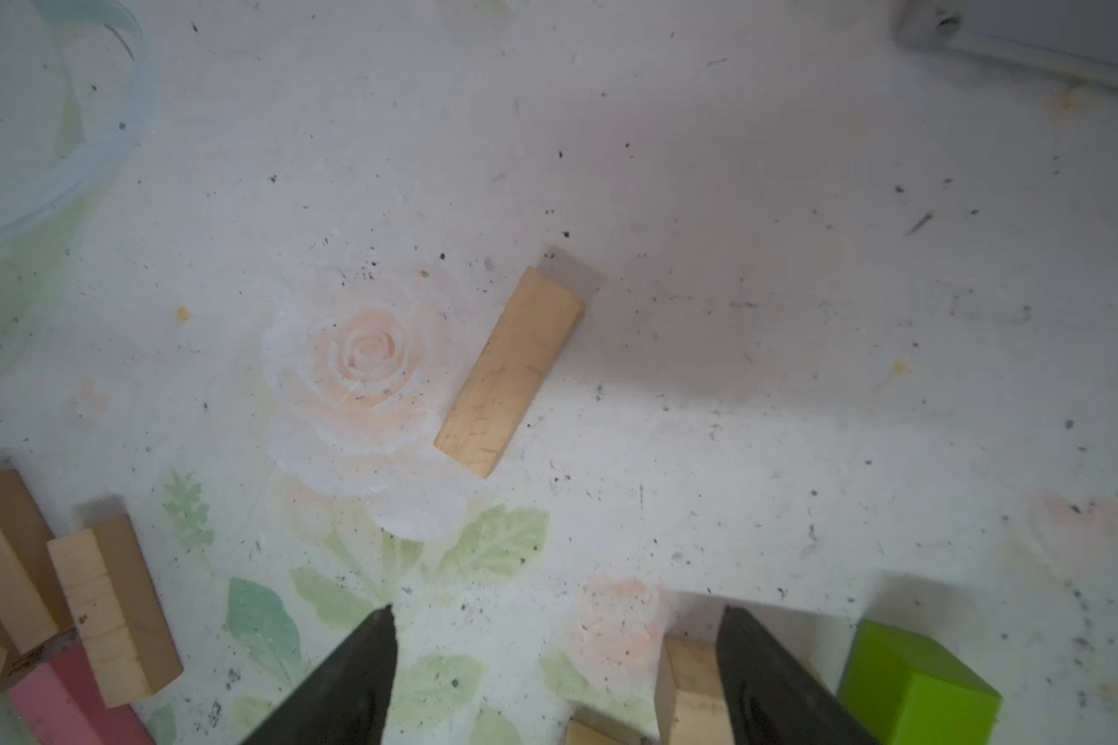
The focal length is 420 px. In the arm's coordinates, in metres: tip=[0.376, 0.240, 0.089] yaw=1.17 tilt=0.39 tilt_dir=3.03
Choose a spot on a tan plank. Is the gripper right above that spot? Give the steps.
Tan plank: at (542, 311)
Going straight down, the gripper lands at: (576, 504)
Gap right in the picture ≈ -0.012 m
Gap up in the picture ≈ 0.073 m
Picture right, in the arm's axes = (cos(yaw), sin(yaw)) = (cos(1.17), sin(1.17)) = (0.390, 0.921)
Picture up, in the arm's axes = (-sin(yaw), cos(yaw)) = (-0.921, 0.390)
Move = gap right × picture right + gap up × picture up = -0.012 × (0.390, 0.921) + 0.073 × (-0.921, 0.390) = (-0.072, 0.017) m
Target = tip + move = (0.376, 0.240) + (-0.072, 0.017) = (0.304, 0.257) m
Distance to move = √((-0.072)² + 0.017²) = 0.074 m
Lined up (within 0.02 m)? 0.074 ≥ 0.02, so no
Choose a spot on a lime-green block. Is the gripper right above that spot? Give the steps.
Lime-green block: at (911, 691)
Going straight down, the gripper lands at: (576, 504)
Gap right in the picture ≈ 0.115 m
Gap up in the picture ≈ -0.046 m
Picture right, in the arm's axes = (cos(yaw), sin(yaw)) = (cos(1.17), sin(1.17)) = (0.390, 0.921)
Picture up, in the arm's axes = (-sin(yaw), cos(yaw)) = (-0.921, 0.390)
Move = gap right × picture right + gap up × picture up = 0.115 × (0.390, 0.921) + (-0.046) × (-0.921, 0.390) = (0.087, 0.088) m
Target = tip + move = (0.376, 0.240) + (0.087, 0.088) = (0.463, 0.328) m
Distance to move = √(0.087² + 0.088²) = 0.124 m
Lined up (within 0.02 m)? 0.124 ≥ 0.02, so no
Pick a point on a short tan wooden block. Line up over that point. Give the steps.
Short tan wooden block: at (107, 585)
Going straight down, the gripper lands at: (576, 504)
Gap right in the picture ≈ -0.204 m
Gap up in the picture ≈ -0.036 m
Picture right, in the arm's axes = (cos(yaw), sin(yaw)) = (cos(1.17), sin(1.17)) = (0.390, 0.921)
Picture up, in the arm's axes = (-sin(yaw), cos(yaw)) = (-0.921, 0.390)
Move = gap right × picture right + gap up × picture up = -0.204 × (0.390, 0.921) + (-0.036) × (-0.921, 0.390) = (-0.046, -0.202) m
Target = tip + move = (0.376, 0.240) + (-0.046, -0.202) = (0.330, 0.038) m
Distance to move = √((-0.046)² + (-0.202)²) = 0.207 m
Lined up before the move (within 0.02 m)? 0.207 ≥ 0.02, so no
